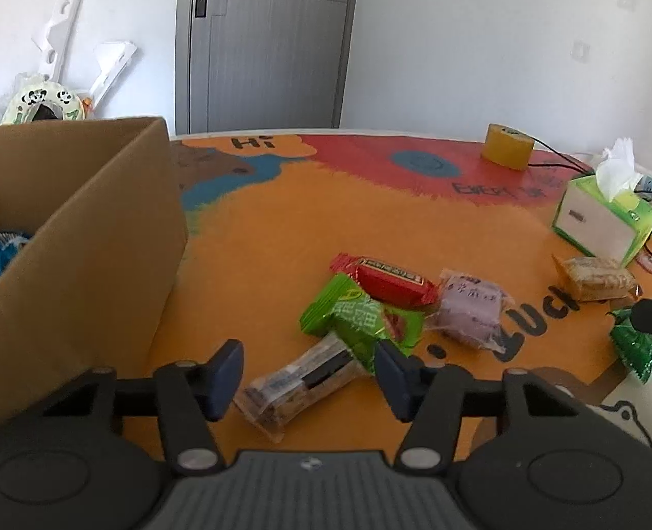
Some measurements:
Q: what is distance of the purple snack at 472,307 to the camera
I need it in millimetres.
A: 204 mm.
Q: I'm trying to figure out if the yellow tape roll at 508,146 or the red snack at 390,280 is closer to the camera. Which?
A: The red snack.
Q: The open cardboard box at 58,243 or the light green snack at 354,323, farther from camera?
A: The light green snack.
Q: How much is the distance from the light green snack at 354,323 to the spot at pixel 1,347 (millimetres)?
A: 154 mm.
